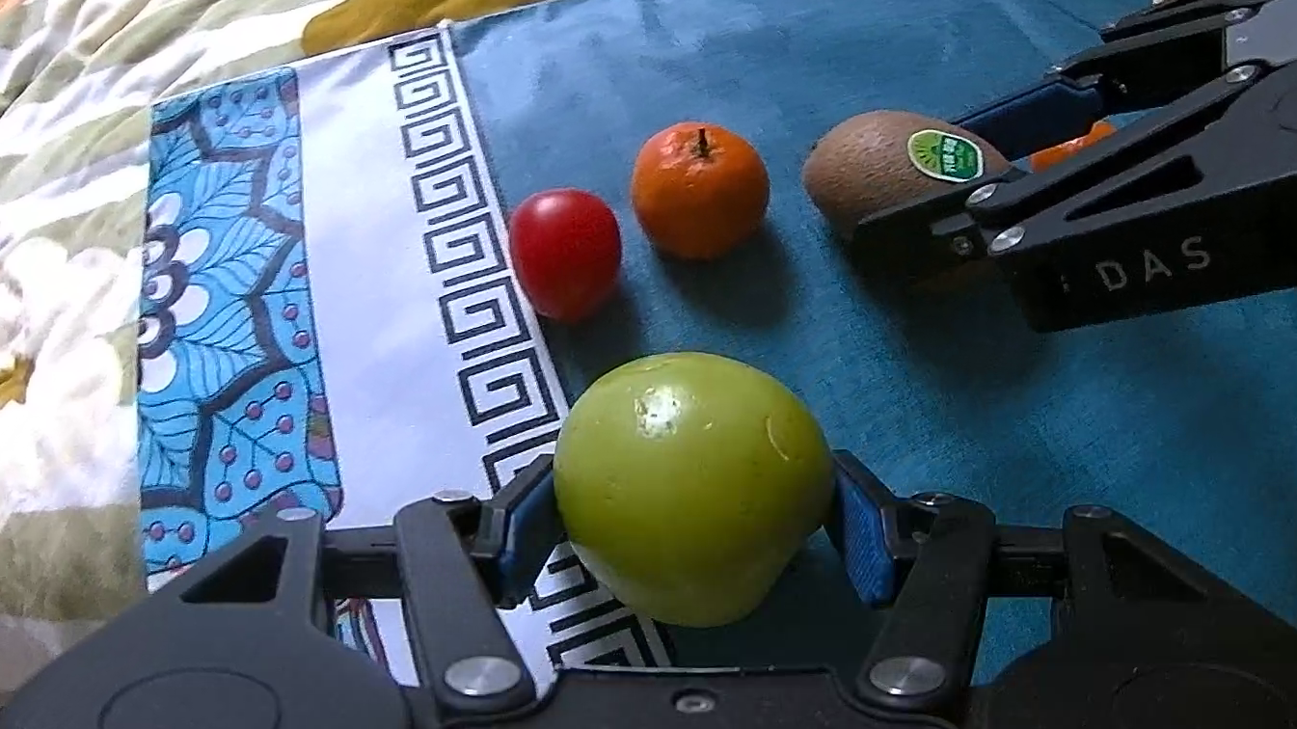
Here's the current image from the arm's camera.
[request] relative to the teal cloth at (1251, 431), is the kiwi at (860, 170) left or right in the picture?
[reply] left
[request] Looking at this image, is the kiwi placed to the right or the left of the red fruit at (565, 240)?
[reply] right
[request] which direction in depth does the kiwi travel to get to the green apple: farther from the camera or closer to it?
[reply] closer
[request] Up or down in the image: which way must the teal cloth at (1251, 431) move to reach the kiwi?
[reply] up
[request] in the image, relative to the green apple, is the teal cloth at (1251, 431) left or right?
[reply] right
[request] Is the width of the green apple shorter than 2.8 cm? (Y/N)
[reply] N
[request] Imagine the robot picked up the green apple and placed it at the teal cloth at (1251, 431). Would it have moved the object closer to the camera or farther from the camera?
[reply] farther
